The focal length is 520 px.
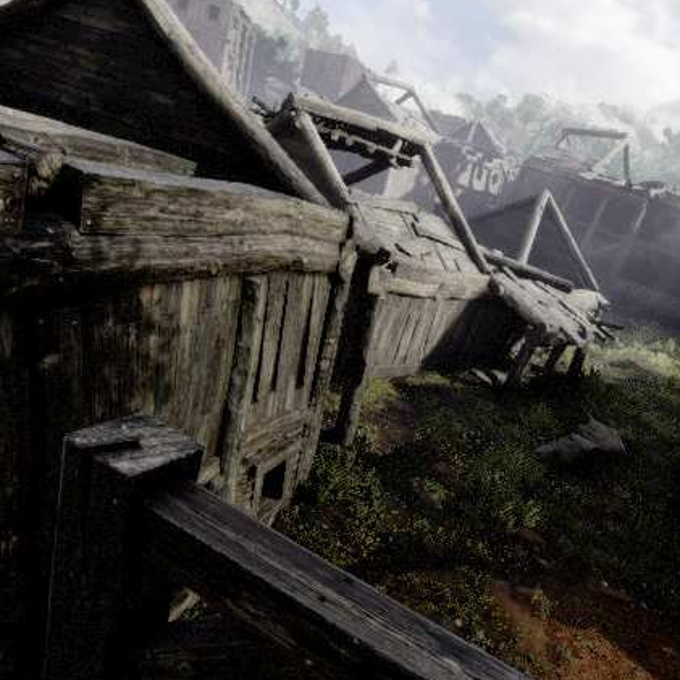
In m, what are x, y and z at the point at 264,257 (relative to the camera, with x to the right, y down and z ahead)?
(-0.78, -0.85, 5.66)

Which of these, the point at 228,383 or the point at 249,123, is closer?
the point at 228,383

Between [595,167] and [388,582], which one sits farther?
[595,167]

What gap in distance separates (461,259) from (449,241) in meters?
0.64

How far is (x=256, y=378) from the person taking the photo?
6.47m

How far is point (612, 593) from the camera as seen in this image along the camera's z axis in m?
8.45

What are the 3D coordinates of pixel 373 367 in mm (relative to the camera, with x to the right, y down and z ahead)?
(965, 791, 14210)

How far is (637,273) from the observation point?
32.1m

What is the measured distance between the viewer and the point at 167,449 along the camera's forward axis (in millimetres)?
1674

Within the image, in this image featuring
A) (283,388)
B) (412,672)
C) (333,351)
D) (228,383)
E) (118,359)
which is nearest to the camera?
(412,672)

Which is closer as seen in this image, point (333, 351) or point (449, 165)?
point (333, 351)

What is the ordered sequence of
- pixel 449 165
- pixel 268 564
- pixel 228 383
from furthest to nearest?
pixel 449 165, pixel 228 383, pixel 268 564

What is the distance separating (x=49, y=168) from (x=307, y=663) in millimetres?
3472

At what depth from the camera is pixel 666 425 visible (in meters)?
15.8

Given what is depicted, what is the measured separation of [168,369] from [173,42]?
549cm

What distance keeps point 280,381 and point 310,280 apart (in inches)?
56.3

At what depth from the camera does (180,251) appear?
4.52 m

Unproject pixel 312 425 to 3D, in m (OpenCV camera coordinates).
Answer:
(-0.44, 1.45, 8.65)

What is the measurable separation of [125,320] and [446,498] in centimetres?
763

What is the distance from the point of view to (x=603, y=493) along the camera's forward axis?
457 inches

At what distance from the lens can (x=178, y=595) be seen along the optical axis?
6181 millimetres

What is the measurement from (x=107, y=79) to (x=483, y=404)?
11.3 metres

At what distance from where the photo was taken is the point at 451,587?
7.81m
